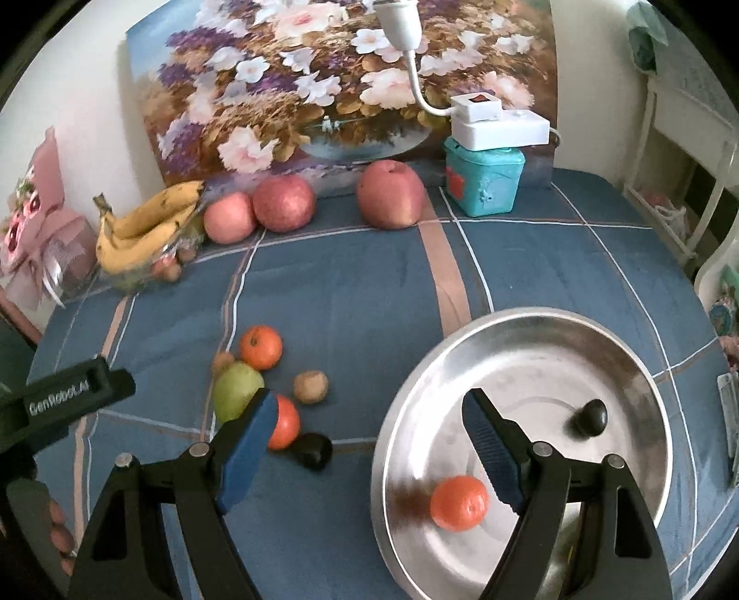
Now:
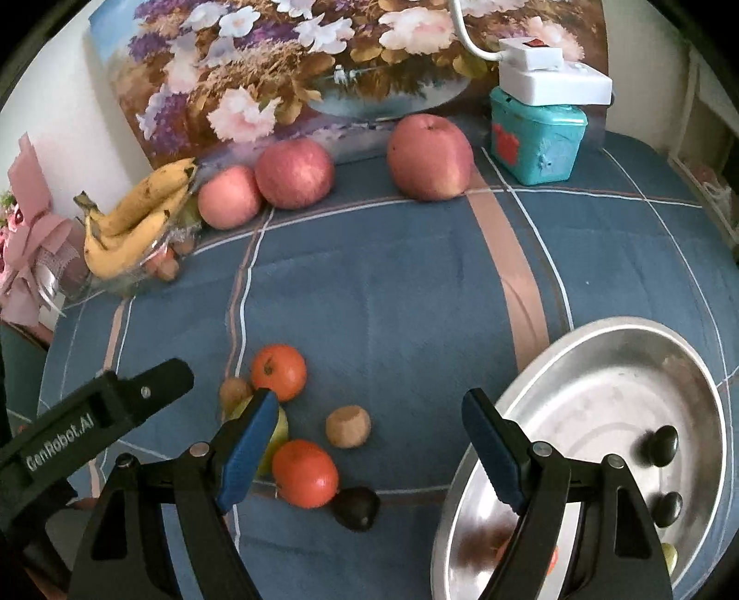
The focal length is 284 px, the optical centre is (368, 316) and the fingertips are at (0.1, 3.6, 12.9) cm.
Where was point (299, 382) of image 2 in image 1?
[276, 355]
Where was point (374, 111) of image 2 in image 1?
[351, 155]
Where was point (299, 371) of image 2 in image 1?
[277, 348]
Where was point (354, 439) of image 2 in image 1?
[315, 395]
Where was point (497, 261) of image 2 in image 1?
[434, 271]
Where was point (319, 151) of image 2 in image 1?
[305, 186]
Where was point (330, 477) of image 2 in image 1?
[293, 425]
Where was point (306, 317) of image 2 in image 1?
[285, 309]
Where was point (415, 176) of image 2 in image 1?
[376, 209]
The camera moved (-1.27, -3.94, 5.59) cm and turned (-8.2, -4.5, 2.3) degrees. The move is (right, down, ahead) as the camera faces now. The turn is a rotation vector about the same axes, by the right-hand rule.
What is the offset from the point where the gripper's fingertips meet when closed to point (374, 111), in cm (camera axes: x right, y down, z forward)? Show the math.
In image 1: (351, 155)
Lens distortion: too large to triangulate
Estimated depth ≈ 23.3 cm
Right of the camera ≈ 0.6 cm
Down from the camera ≈ -20.9 cm
From the fingertips = (right, down, depth) − fingertips = (0.6, -20.9, 23.3) − (0.1, 3.6, 12.9) = (0.5, -24.5, 10.4) cm
Is that point where the fingertips would close? no
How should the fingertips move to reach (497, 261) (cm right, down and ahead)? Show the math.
In image 1: (434, 271)
Lens distortion: too large to triangulate
Estimated depth ≈ 18.0 cm
Right of the camera ≈ 8.9 cm
Down from the camera ≈ -3.8 cm
From the fingertips = (right, down, depth) − fingertips = (8.9, -3.8, 18.0) − (0.1, 3.6, 12.9) = (8.8, -7.4, 5.1) cm
Is that point where the fingertips would close? no
